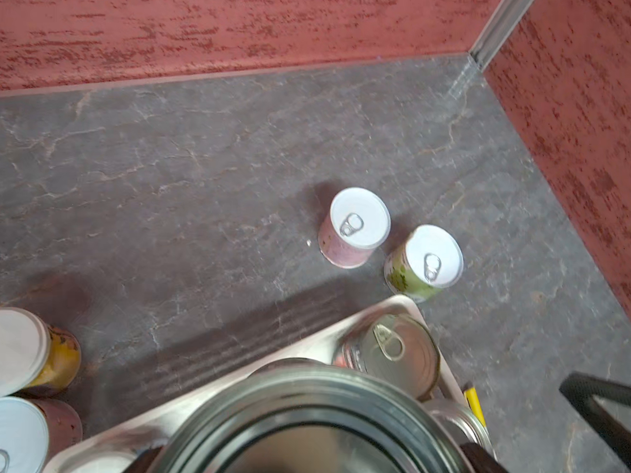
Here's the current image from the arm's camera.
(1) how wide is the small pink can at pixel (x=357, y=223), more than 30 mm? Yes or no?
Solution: Yes
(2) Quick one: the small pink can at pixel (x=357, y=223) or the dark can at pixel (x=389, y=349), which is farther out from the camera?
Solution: The small pink can
